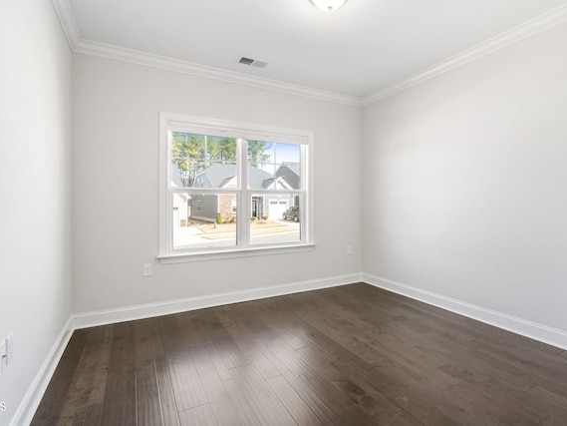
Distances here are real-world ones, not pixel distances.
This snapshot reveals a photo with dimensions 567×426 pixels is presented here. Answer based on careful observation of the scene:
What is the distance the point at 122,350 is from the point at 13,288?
1187mm

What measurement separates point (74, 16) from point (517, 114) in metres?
3.96

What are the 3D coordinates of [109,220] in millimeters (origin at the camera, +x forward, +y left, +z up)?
(3029, 1743, -79)

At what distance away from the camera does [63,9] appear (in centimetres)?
235

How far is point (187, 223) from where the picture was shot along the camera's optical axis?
346 cm

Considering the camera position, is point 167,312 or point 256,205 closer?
point 167,312

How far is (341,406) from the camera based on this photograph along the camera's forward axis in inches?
69.0

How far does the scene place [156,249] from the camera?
3229 mm

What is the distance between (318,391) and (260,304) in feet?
5.60

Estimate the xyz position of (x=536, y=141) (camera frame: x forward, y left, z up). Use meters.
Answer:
(2.55, -2.22, 0.63)

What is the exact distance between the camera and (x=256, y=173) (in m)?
3.86

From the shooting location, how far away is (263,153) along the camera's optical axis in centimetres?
388

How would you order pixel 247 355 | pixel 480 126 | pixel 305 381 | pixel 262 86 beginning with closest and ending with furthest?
pixel 305 381
pixel 247 355
pixel 480 126
pixel 262 86

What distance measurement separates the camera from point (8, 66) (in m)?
1.49

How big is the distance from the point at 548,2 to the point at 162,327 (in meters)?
4.29

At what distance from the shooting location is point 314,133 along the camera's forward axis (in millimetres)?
4118

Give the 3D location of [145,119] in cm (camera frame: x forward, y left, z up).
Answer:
(317, 145, 99)

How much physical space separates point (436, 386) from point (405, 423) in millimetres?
474

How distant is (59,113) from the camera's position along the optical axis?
245 centimetres

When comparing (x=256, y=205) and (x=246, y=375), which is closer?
(x=246, y=375)

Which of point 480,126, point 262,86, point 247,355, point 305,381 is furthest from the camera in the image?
point 262,86

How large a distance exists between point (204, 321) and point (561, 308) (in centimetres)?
320

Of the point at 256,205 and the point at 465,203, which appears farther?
the point at 256,205
